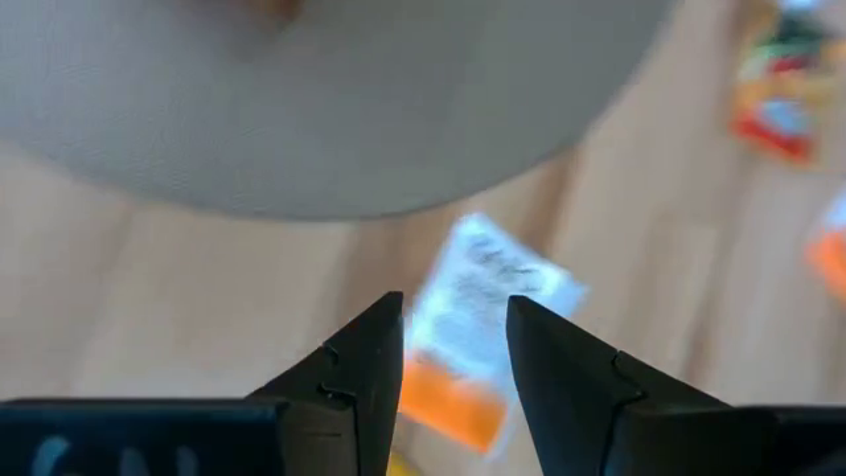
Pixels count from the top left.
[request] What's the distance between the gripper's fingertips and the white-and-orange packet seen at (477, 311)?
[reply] 6.2 cm
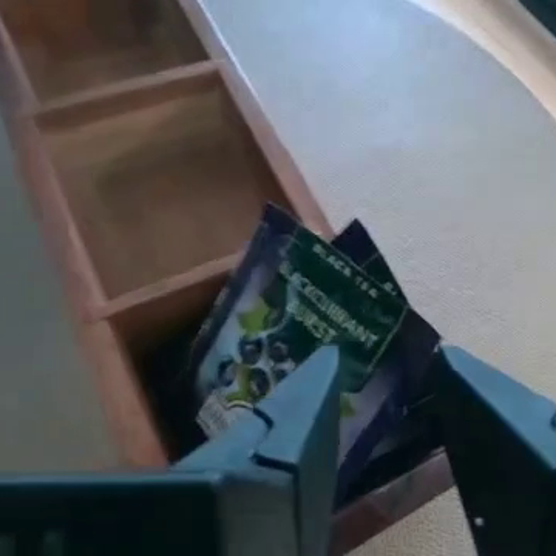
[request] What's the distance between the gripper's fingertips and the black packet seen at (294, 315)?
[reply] 2.9 cm
